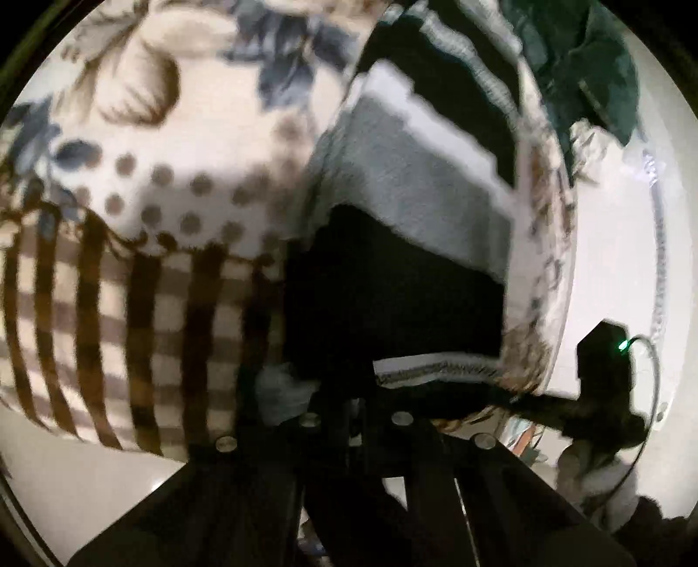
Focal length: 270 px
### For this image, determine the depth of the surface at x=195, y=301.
about 4.5 inches

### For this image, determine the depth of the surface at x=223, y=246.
about 4.6 inches

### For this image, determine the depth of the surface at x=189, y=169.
about 3.9 inches

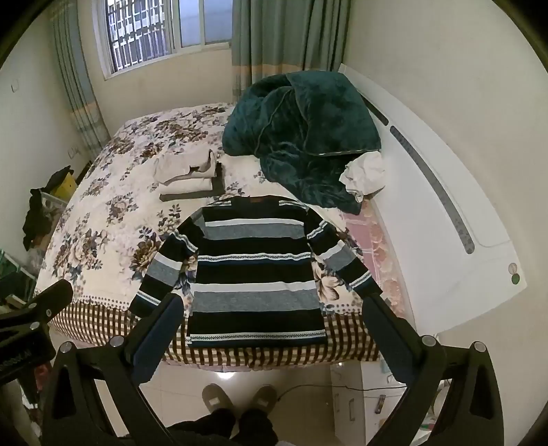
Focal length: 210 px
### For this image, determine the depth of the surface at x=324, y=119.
about 32.5 inches

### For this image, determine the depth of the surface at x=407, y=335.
about 2.6 inches

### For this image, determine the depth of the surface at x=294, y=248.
about 27.3 inches

